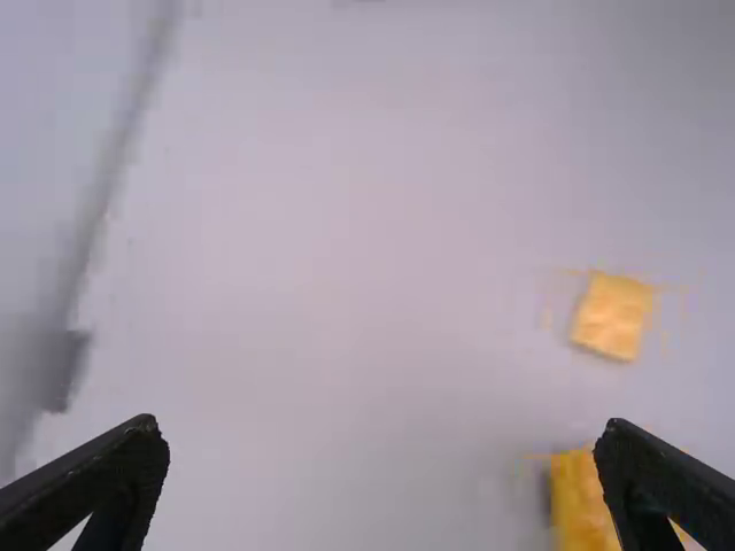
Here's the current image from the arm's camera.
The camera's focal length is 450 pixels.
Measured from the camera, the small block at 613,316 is 24.8 cm away.
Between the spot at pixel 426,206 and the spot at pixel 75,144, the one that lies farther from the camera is the spot at pixel 75,144.
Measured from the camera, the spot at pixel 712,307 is 23.8 cm away.
